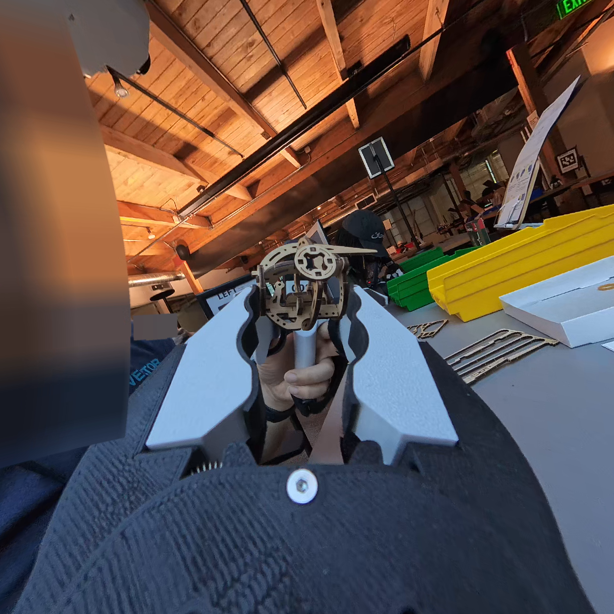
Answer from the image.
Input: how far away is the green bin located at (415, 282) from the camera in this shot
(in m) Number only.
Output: 0.809
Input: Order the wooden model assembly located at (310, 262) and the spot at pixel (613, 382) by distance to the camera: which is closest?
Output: wooden model assembly located at (310, 262)
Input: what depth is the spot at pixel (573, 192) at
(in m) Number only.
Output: 3.736
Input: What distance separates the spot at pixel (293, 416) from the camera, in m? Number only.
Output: 0.526
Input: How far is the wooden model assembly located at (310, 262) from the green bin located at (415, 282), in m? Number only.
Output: 0.751
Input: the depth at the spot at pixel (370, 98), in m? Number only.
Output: 4.496
